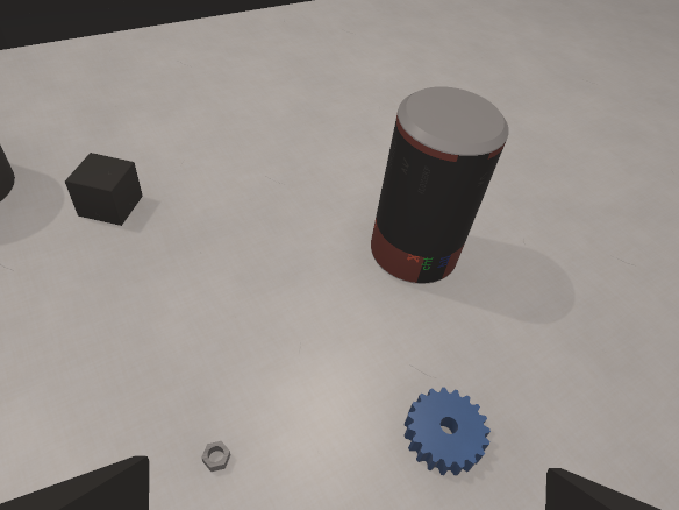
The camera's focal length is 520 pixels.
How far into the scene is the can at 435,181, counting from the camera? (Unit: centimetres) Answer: 30.2 cm
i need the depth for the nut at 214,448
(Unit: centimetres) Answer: 28.0 cm
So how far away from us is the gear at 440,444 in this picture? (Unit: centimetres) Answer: 28.4 cm
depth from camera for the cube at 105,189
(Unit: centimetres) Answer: 36.1 cm
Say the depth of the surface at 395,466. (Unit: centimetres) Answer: 28.7 cm
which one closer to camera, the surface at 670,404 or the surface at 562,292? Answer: the surface at 670,404
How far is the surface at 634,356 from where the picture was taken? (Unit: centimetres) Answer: 35.1 cm
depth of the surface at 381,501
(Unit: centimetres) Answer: 27.4 cm
